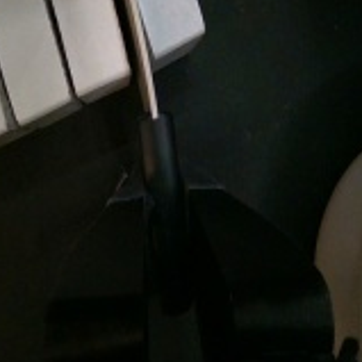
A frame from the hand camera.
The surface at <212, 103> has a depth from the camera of 18.4 centimetres.
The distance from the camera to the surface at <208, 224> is 10.1 centimetres.
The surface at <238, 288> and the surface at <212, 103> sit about 11.4 centimetres from each other.
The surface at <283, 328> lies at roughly 7.6 centimetres from the camera.
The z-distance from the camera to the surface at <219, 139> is 18.5 centimetres.
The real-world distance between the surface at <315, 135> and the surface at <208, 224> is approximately 11.3 centimetres.
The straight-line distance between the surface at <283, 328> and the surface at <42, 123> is 12.5 centimetres.
